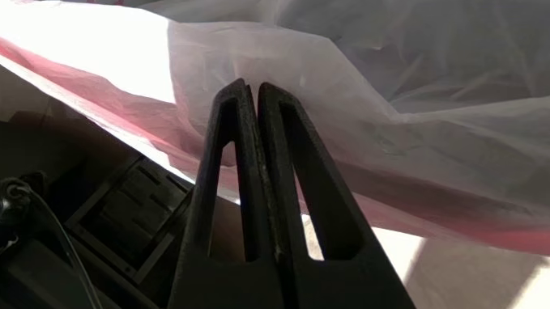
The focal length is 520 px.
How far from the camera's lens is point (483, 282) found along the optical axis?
491 mm

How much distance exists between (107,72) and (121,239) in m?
0.318

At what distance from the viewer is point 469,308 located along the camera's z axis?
51.4 cm

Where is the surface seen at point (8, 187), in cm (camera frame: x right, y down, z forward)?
(-18.4, 2.3, 34.2)

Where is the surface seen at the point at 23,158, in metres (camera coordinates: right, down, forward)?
(-0.253, 0.004, 0.500)

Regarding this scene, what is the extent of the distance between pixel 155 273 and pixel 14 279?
4.73 inches

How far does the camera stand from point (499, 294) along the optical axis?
491 millimetres

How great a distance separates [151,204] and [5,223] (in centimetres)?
13.3

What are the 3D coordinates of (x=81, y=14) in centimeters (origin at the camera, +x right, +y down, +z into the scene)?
(-5.9, -4.2, 15.0)

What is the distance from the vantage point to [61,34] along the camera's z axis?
15.3 centimetres

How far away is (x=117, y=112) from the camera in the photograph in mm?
162

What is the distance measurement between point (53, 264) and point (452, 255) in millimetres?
338

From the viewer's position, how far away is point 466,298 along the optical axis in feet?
1.669

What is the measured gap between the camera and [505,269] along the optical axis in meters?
0.474

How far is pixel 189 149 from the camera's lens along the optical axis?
152 millimetres

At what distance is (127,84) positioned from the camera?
15.6cm
